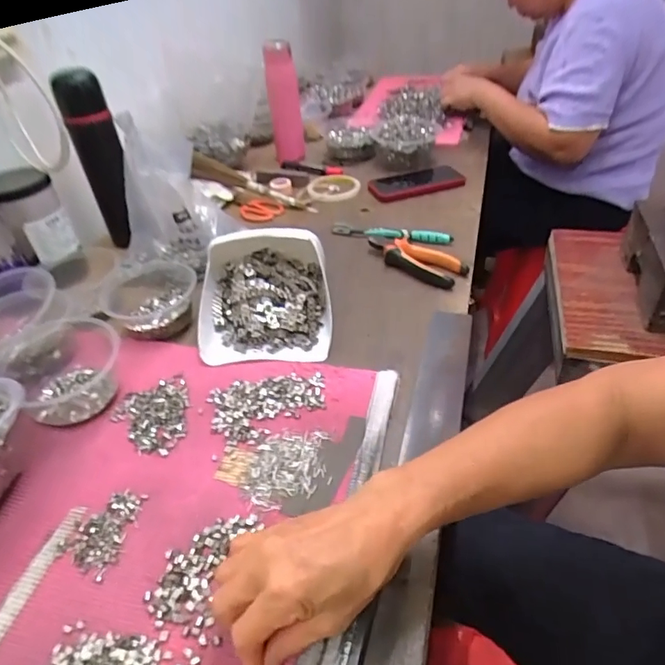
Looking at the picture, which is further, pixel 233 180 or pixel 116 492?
pixel 233 180

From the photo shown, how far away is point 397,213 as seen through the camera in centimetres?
82.3

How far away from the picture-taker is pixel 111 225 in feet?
2.508

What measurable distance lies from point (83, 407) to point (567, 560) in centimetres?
51.6

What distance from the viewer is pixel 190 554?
14.48 inches

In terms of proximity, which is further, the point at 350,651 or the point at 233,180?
the point at 233,180

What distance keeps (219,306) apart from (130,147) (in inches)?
9.83

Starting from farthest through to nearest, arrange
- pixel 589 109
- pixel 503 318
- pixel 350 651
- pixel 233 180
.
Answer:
1. pixel 503 318
2. pixel 589 109
3. pixel 233 180
4. pixel 350 651

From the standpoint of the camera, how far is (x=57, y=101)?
62.5cm

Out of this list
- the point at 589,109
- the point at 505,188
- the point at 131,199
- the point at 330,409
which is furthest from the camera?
the point at 505,188

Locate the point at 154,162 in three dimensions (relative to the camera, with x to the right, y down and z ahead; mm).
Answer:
(-244, -233, 663)

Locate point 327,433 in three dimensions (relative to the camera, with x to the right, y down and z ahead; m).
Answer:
(-0.005, 0.094, 0.452)

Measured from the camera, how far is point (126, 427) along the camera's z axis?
1.547ft

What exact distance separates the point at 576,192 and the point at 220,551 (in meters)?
1.110

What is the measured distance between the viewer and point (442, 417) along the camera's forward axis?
464 mm

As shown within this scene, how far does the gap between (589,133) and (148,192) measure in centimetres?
90.0

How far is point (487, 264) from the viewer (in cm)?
170.7

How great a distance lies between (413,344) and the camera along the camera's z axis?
1.794 feet

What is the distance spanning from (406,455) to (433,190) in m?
0.574

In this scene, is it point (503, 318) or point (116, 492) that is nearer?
point (116, 492)

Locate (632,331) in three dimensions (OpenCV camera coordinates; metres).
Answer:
(0.369, -0.001, 0.594)

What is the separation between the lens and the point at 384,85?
1346mm

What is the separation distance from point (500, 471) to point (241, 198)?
0.706 meters
